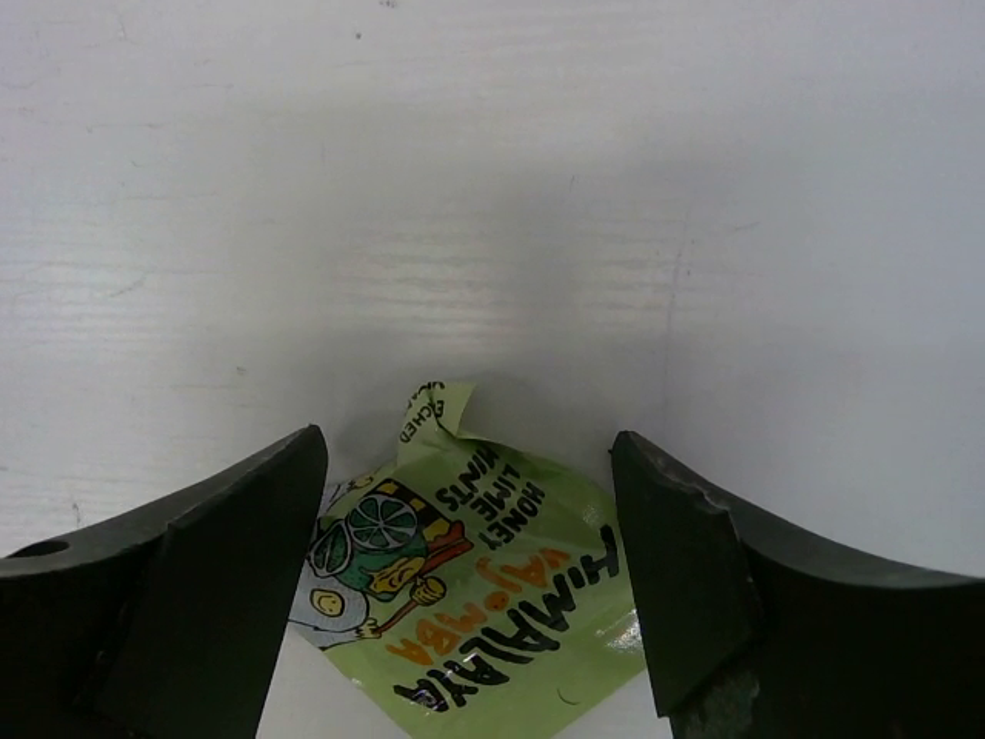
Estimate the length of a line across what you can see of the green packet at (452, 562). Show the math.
True size ≈ 7.9 cm
Endpoints: (360, 477), (601, 700)
Apparent size = sqrt((601 - 360)^2 + (700 - 477)^2) = 328 px
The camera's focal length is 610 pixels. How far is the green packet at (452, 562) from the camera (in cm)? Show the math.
Distance = focal length * true size / apparent size = 610 * 7.9 / 328 = 14.7 cm
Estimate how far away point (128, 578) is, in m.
0.070
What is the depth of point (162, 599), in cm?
7.7
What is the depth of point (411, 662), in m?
0.138
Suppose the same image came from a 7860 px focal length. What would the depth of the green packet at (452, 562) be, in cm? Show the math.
Distance = focal length * true size / apparent size = 7860 * 7.9 / 328 = 189.3 cm
